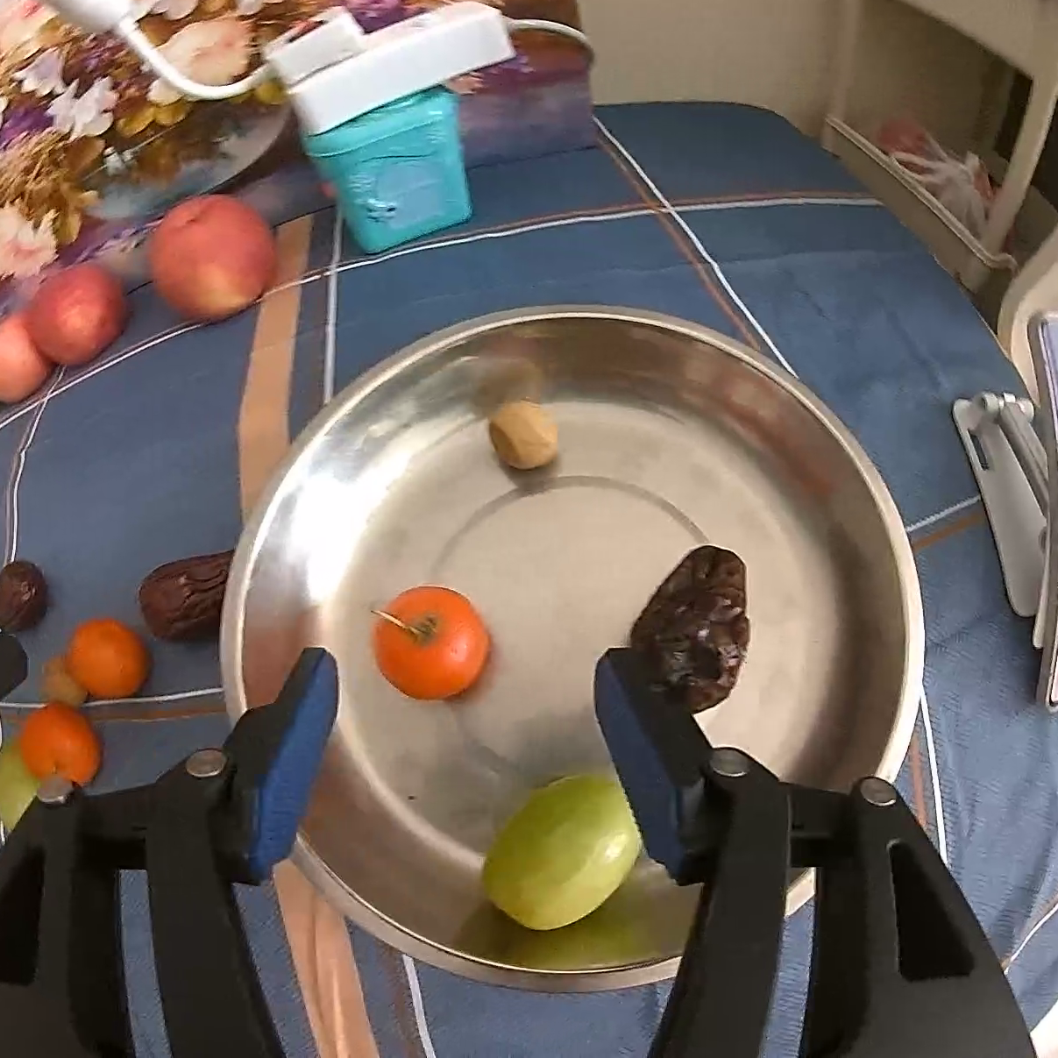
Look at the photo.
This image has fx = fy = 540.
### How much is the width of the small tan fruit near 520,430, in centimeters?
2.5

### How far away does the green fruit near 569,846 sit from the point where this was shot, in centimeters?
12.1

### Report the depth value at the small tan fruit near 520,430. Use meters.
0.193

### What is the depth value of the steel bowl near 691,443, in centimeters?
19.4

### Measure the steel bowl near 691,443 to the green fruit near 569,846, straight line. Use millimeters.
150

